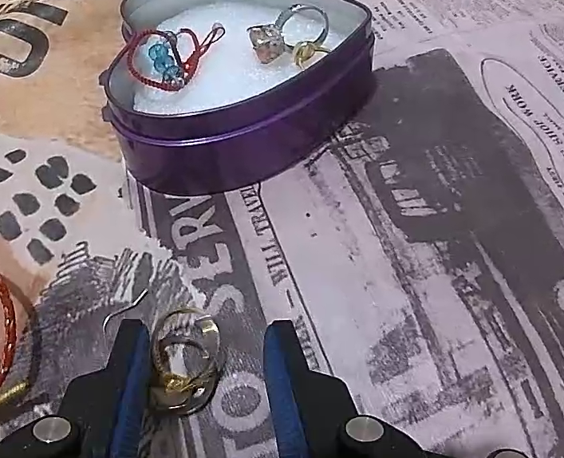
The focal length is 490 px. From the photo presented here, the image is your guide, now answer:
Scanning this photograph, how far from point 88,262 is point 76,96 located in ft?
0.279

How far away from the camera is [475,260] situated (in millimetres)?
143

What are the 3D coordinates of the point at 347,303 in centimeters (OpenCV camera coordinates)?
(1.8, 2.0, 13.5)

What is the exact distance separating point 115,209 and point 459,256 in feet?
0.369

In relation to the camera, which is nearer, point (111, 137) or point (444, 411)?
point (444, 411)

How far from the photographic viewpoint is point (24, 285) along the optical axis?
5.50 inches

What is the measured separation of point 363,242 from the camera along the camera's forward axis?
0.480 feet

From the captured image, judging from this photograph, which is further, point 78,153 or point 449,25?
point 449,25

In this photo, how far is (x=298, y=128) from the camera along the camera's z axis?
0.160m

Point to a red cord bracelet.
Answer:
[164,60]

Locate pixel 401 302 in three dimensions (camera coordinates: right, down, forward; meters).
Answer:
(0.034, 0.020, 0.134)

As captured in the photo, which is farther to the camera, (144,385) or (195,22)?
(195,22)

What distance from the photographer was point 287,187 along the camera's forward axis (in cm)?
16.1

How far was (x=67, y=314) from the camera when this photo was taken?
0.135 meters

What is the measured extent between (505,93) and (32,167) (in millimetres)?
192

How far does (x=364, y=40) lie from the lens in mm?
168

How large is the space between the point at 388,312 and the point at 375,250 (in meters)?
0.020

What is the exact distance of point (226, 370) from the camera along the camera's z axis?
0.126 metres
